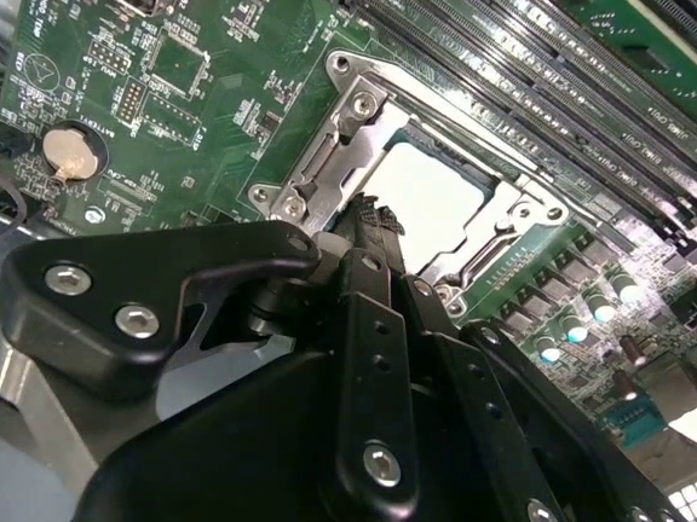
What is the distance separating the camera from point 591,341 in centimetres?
21.2

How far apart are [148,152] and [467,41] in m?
0.12

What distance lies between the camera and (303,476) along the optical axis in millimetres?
64

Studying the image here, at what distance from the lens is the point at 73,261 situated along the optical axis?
0.07 m

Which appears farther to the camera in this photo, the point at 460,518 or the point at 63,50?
the point at 63,50

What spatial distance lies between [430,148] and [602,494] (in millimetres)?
113

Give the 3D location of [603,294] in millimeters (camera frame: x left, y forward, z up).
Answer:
(-103, 197, -13)

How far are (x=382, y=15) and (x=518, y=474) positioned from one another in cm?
12.7

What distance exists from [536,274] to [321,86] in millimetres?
111

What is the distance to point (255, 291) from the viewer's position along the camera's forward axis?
10.4 cm

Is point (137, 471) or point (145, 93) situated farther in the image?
point (145, 93)

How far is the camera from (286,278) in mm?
105

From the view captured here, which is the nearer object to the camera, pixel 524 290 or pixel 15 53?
pixel 15 53

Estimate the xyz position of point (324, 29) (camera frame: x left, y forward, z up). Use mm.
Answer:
(7, 148, 72)

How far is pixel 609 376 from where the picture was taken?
0.733 feet

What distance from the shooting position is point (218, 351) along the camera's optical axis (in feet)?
0.34

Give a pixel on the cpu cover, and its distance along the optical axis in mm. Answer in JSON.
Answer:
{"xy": [335, 150], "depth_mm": 163}

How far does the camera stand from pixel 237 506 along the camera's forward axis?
0.06 metres
